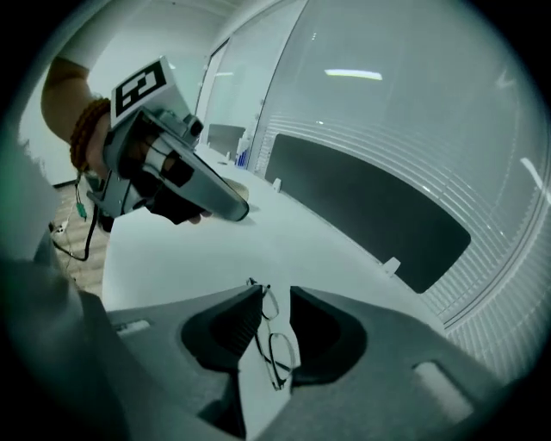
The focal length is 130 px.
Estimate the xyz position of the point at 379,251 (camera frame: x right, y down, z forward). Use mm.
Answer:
(320, 98, 337)

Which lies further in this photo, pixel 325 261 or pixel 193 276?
pixel 325 261

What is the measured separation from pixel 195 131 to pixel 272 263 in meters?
0.251

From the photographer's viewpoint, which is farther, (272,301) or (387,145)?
(387,145)

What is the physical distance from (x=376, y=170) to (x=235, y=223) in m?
0.423

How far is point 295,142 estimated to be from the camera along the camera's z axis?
48.8cm

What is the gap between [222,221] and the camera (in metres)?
0.308

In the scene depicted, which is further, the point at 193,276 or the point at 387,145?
the point at 387,145

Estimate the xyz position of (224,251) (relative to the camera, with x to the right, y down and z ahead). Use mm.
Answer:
(-101, 60, 240)

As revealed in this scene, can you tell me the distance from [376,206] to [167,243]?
52.9 cm

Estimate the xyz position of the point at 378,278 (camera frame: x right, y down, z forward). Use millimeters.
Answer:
(285, 163, 291)

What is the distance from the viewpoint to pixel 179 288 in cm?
15.4

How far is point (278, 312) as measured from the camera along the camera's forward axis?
173 millimetres

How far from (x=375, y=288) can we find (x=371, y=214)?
211 mm

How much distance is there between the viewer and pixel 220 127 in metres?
0.927

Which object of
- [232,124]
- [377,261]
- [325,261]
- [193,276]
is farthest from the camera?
[232,124]

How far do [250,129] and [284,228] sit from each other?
0.686 m

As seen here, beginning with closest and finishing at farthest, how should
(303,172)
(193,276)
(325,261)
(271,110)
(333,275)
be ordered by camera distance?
1. (193,276)
2. (333,275)
3. (325,261)
4. (303,172)
5. (271,110)

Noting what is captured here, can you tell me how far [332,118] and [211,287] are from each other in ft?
2.037

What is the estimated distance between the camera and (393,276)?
0.309m

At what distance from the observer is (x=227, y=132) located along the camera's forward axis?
0.852 metres

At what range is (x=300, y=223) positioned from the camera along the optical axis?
40.9 centimetres

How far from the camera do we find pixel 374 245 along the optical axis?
0.348 metres
